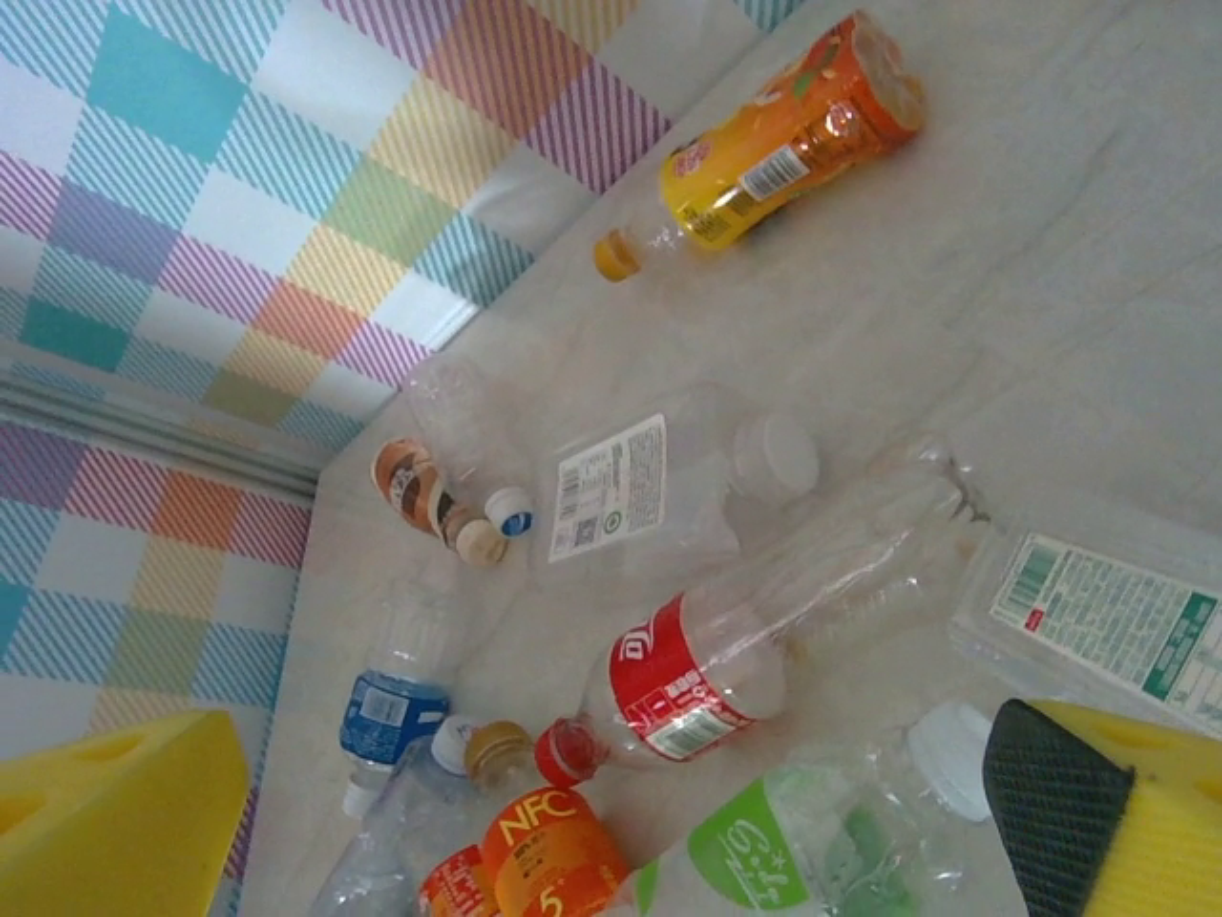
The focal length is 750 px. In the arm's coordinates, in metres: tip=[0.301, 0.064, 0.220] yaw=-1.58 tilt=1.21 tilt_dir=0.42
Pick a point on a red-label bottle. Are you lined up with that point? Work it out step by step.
Red-label bottle: at (697, 679)
Going straight down, the gripper lands at: (1165, 845)
Error right in the picture ≈ -0.121 m
Error up in the picture ≈ 0.063 m
Picture right, in the arm's axes = (cos(yaw), sin(yaw)) = (cos(-1.58), sin(-1.58)) = (-0.009, -1.000)
Picture up, in the arm's axes = (-sin(yaw), cos(yaw)) = (1.000, -0.009)
Move = error right * picture right + error up * picture up = -0.121 * (-0.009, -1.000) + 0.063 * (1.000, -0.009) = (0.064, 0.120) m
Goal = tip + move = (0.301, 0.064) + (0.064, 0.120) = (0.365, 0.184) m
Length of the move = sqrt(0.064^2 + 0.120^2) = 0.136 m
Lined up (within 0.02 m)? 0.136 >= 0.02, so no
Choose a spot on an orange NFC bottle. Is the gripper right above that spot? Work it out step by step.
Orange NFC bottle: at (545, 851)
Going straight down, the gripper lands at: (1165, 845)
Error right in the picture ≈ -0.221 m
Error up in the picture ≈ 0.010 m
Picture right, in the arm's axes = (cos(yaw), sin(yaw)) = (cos(-1.58), sin(-1.58)) = (-0.009, -1.000)
Picture up, in the arm's axes = (-sin(yaw), cos(yaw)) = (1.000, -0.009)
Move = error right * picture right + error up * picture up = -0.221 * (-0.009, -1.000) + 0.010 * (1.000, -0.009) = (0.012, 0.221) m
Goal = tip + move = (0.301, 0.064) + (0.012, 0.221) = (0.313, 0.285) m
Length of the move = sqrt(0.012^2 + 0.221^2) = 0.221 m
Lined up (within 0.02 m)? 0.221 >= 0.02, so no
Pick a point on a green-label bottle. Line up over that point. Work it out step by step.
Green-label bottle: at (793, 841)
Going straight down, the gripper lands at: (1165, 845)
Error right in the picture ≈ -0.085 m
Error up in the picture ≈ 0.004 m
Picture right, in the arm's axes = (cos(yaw), sin(yaw)) = (cos(-1.58), sin(-1.58)) = (-0.009, -1.000)
Picture up, in the arm's axes = (-sin(yaw), cos(yaw)) = (1.000, -0.009)
Move = error right * picture right + error up * picture up = -0.085 * (-0.009, -1.000) + 0.004 * (1.000, -0.009) = (0.005, 0.085) m
Goal = tip + move = (0.301, 0.064) + (0.005, 0.085) = (0.306, 0.149) m
Length of the move = sqrt(0.005^2 + 0.085^2) = 0.085 m
Already lined up (within 0.02 m)? 0.085 >= 0.02, so no
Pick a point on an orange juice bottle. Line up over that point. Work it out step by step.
Orange juice bottle: at (783, 144)
Going straight down, the gripper lands at: (1165, 845)
Error right in the picture ≈ -0.040 m
Error up in the picture ≈ 0.307 m
Picture right, in the arm's axes = (cos(yaw), sin(yaw)) = (cos(-1.58), sin(-1.58)) = (-0.009, -1.000)
Picture up, in the arm's axes = (-sin(yaw), cos(yaw)) = (1.000, -0.009)
Move = error right * picture right + error up * picture up = -0.040 * (-0.009, -1.000) + 0.307 * (1.000, -0.009) = (0.307, 0.037) m
Goal = tip + move = (0.301, 0.064) + (0.307, 0.037) = (0.608, 0.101) m
Length of the move = sqrt(0.307^2 + 0.037^2) = 0.309 m
Already lined up (within 0.02 m)? 0.309 >= 0.02, so no
